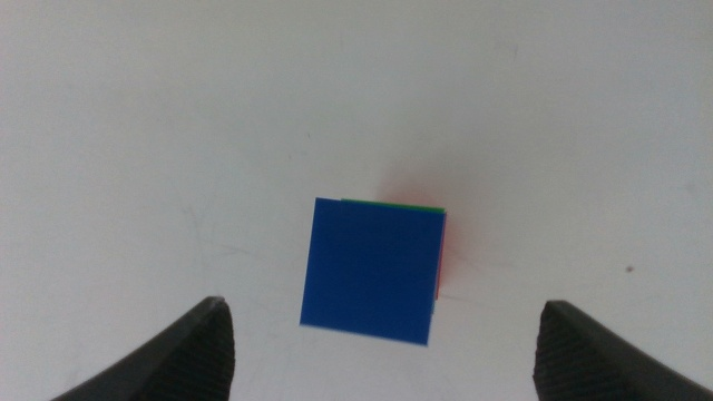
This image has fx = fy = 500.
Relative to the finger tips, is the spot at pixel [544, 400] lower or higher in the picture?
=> lower
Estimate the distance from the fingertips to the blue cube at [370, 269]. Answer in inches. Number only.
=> 3.2
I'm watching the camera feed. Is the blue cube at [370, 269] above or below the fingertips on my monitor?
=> above
